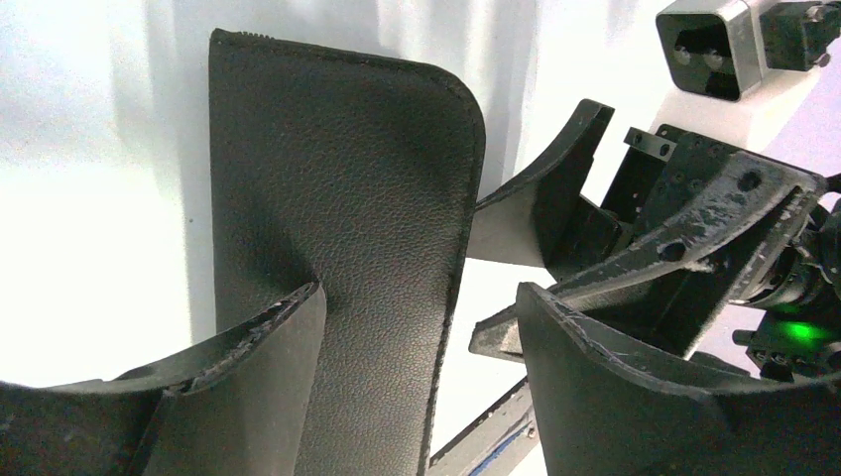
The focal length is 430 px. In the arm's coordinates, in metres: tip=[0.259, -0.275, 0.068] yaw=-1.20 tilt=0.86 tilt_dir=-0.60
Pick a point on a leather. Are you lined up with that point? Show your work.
Leather: at (348, 129)
Spot straight below the gripper: (408, 287)
Offset right in the image ≈ -0.012 m
Offset up in the image ≈ 0.055 m
Image right, in the arm's axes = (cos(yaw), sin(yaw)) = (cos(-1.20), sin(-1.20)) = (0.362, -0.932)
Image up, in the arm's axes = (-sin(yaw), cos(yaw)) = (0.932, 0.362)
Move = offset right · image right + offset up · image up = -0.012 · (0.362, -0.932) + 0.055 · (0.932, 0.362) = (0.047, 0.031) m
New position = tip + move = (0.259, -0.275) + (0.047, 0.031) = (0.306, -0.244) m
Distance to move = √(0.047² + 0.031²) = 0.056 m
Lined up (within 0.02 m)? 0.056 ≥ 0.02, so no
